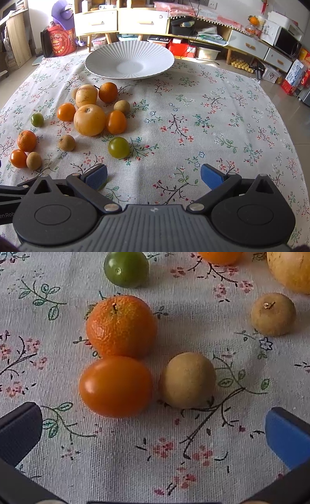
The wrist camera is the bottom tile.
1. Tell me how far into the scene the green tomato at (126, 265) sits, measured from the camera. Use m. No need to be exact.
0.20 m
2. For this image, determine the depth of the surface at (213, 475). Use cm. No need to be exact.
16 cm
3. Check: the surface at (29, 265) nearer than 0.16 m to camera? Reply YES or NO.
NO
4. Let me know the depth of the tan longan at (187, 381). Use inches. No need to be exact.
6 in
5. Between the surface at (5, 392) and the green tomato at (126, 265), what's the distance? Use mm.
102 mm
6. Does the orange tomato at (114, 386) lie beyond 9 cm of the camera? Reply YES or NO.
YES
